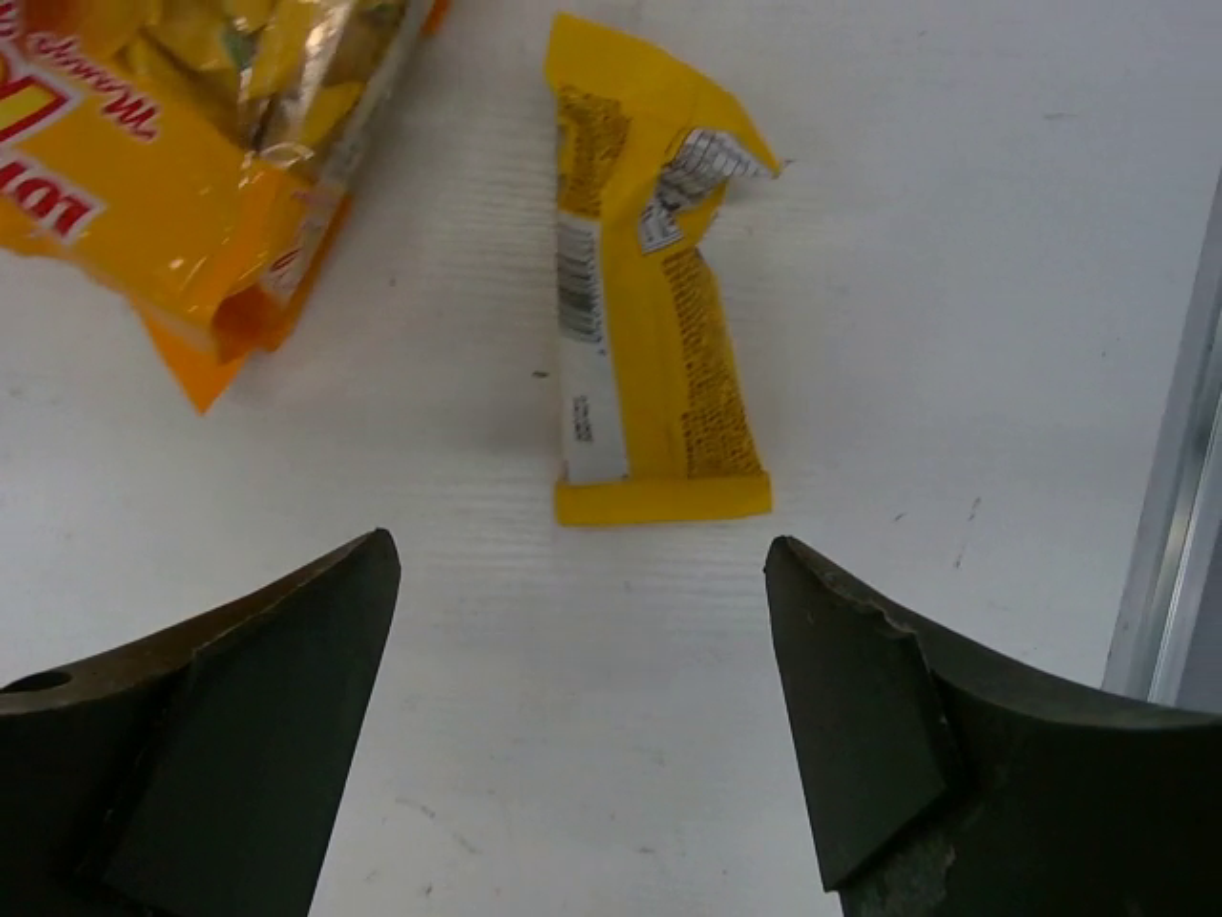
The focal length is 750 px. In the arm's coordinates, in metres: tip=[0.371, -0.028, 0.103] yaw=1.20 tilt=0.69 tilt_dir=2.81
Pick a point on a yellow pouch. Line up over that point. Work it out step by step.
Yellow pouch: pixel (659, 447)
Where the gripper would land: (597, 479)
Error right in the image ≈ 0.018 m
Error up in the image ≈ 0.010 m
Image right, in the arm's axes = (cos(yaw), sin(yaw)) = (cos(1.20), sin(1.20)) = (0.362, 0.932)
Image up, in the arm's axes = (-sin(yaw), cos(yaw)) = (-0.932, 0.362)
Move = error right × image right + error up × image up = 0.018 × (0.362, 0.932) + 0.010 × (-0.932, 0.362) = (-0.003, 0.020) m
New position = tip + move = (0.371, -0.028) + (-0.003, 0.020) = (0.368, -0.008) m
Distance to move = √((-0.003)² + 0.020²) = 0.02022 m
Lined up before moving (within 0.02 m)? 0.02022 ≥ 0.02, so no
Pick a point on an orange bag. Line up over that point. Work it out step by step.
Orange bag: pixel (184, 138)
Where the gripper would land: (597, 479)
Error right in the image ≈ -0.084 m
Error up in the image ≈ 0.082 m
Image right, in the arm's axes = (cos(yaw), sin(yaw)) = (cos(1.20), sin(1.20)) = (0.362, 0.932)
Image up, in the arm's axes = (-sin(yaw), cos(yaw)) = (-0.932, 0.362)
Move = error right × image right + error up × image up = -0.084 × (0.362, 0.932) + 0.082 × (-0.932, 0.362) = (-0.107, -0.049) m
New position = tip + move = (0.371, -0.028) + (-0.107, -0.049) = (0.264, -0.077) m
Distance to move = √((-0.107)² + (-0.049)²) = 0.118 m
Lined up before moving (within 0.02 m)? 0.118 ≥ 0.02, so no
